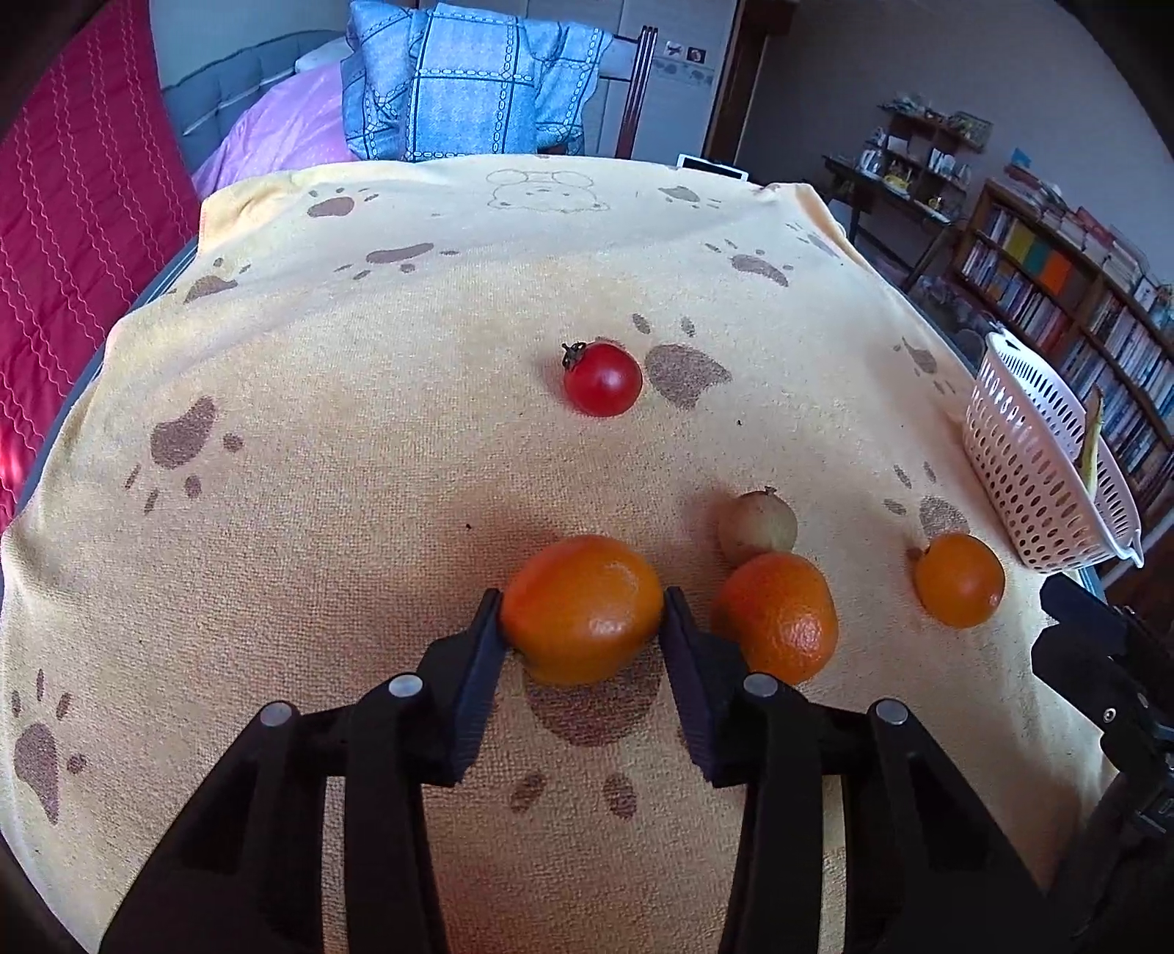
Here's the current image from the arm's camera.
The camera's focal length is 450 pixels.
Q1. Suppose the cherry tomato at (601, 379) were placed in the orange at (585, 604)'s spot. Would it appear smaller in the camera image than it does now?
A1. No.

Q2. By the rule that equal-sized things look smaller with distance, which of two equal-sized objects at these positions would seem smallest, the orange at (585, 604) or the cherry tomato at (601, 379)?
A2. The cherry tomato.

